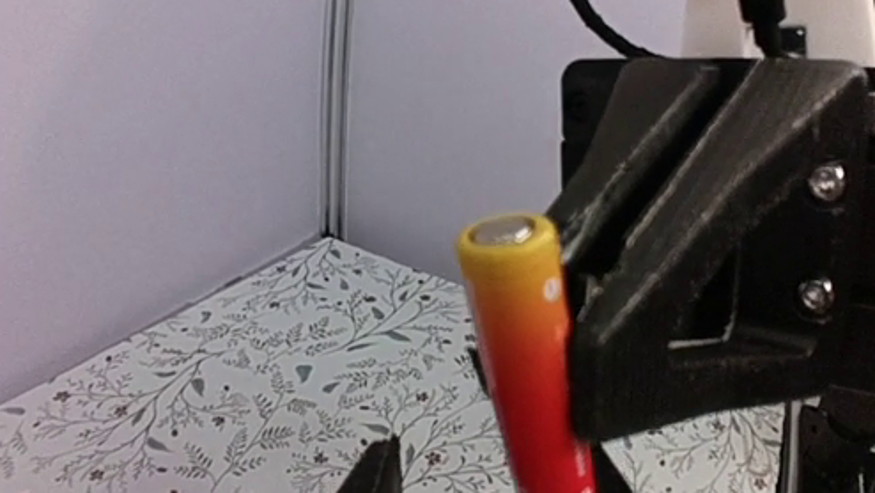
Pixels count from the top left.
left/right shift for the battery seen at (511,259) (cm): right: 0.2
